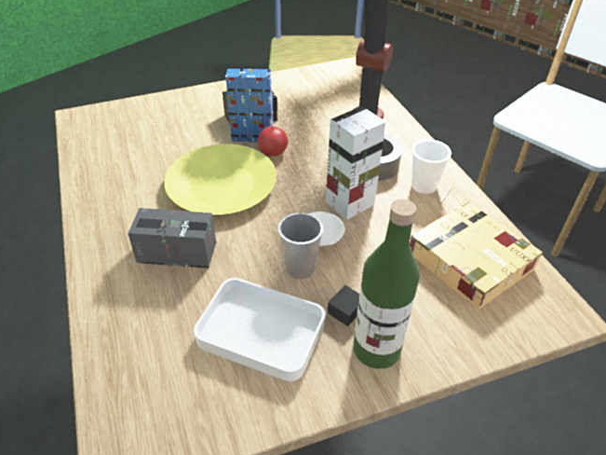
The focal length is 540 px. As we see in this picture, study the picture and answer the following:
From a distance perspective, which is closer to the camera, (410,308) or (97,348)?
(410,308)

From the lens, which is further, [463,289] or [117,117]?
[117,117]

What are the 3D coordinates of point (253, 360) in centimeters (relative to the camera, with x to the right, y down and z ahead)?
(-7.5, 20.0, 81.6)

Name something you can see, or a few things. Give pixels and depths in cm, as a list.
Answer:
- bottle (387, 292): 70.9 cm
- plate (220, 179): 115.5 cm
- tray (261, 328): 88.3 cm
- box (354, 160): 97.6 cm

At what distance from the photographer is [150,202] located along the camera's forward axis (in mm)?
1105

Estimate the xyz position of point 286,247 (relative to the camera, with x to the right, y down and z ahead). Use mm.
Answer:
(-28, 34, 908)

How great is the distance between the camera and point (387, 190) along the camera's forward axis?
3.740 ft

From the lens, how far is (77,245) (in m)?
1.02

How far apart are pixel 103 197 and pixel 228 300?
39.5 centimetres

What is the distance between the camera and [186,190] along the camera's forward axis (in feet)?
3.69

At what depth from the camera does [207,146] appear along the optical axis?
1204mm

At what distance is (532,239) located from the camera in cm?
227.9

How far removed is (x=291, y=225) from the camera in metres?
0.95

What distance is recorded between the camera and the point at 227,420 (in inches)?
30.43

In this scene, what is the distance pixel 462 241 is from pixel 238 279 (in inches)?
15.76

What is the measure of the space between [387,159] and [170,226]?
0.47 m

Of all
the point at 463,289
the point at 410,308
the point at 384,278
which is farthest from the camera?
the point at 463,289

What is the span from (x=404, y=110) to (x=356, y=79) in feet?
0.62
